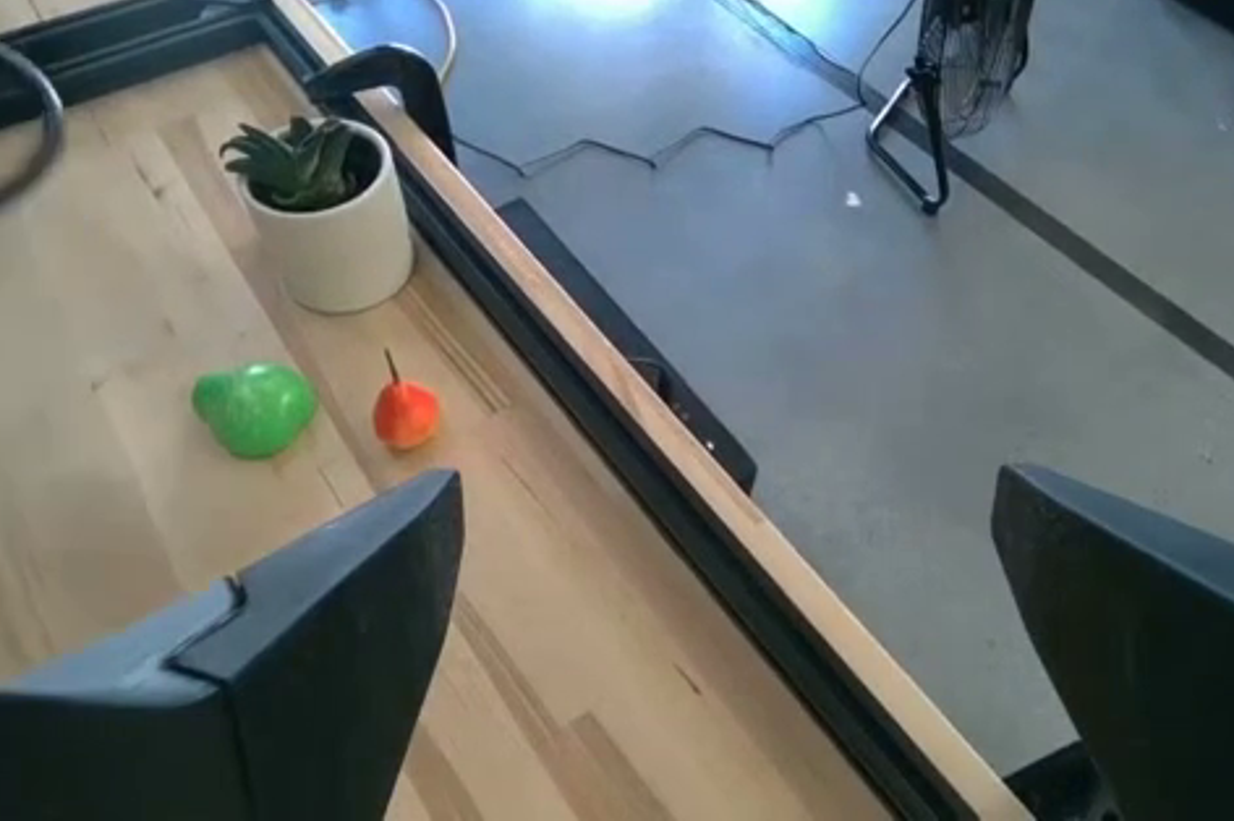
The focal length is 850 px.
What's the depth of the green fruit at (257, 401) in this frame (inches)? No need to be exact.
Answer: about 16 in
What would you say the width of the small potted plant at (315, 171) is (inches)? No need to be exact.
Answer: about 3 in
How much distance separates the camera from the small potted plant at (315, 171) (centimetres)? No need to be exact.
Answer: about 42 cm
